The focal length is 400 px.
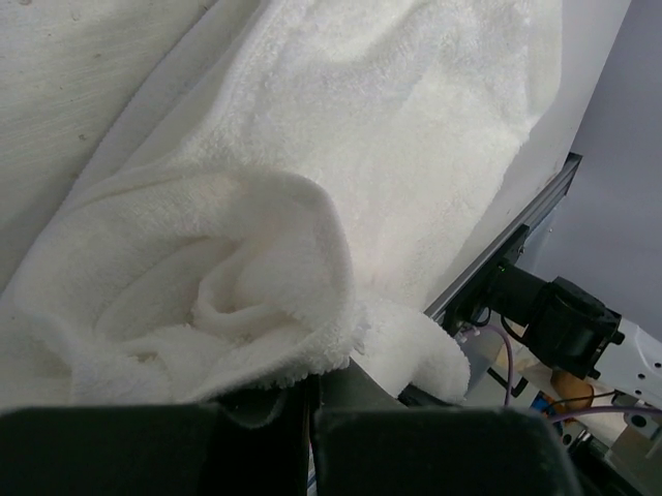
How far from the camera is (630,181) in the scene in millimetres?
619

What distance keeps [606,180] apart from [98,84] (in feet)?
2.411

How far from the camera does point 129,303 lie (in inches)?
4.64

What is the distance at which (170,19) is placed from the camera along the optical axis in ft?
0.342

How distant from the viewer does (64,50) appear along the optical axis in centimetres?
9.1

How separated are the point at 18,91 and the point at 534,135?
42.8cm

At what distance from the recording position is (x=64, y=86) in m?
0.094

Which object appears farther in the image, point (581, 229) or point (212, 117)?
point (581, 229)

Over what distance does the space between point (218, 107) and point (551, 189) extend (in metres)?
0.594

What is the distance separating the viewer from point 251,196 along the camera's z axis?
0.124 m

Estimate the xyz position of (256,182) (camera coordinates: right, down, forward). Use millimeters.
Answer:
(-25, -21, 125)

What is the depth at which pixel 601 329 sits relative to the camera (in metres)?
0.411

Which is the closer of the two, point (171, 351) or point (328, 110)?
point (171, 351)

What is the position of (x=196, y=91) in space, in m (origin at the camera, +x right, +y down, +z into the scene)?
(-0.041, -0.046, 0.115)

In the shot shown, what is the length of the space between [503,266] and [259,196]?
436 mm

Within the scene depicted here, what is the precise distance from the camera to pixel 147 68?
0.106 meters

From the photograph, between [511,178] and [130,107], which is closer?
[130,107]

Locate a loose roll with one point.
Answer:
(238, 300)
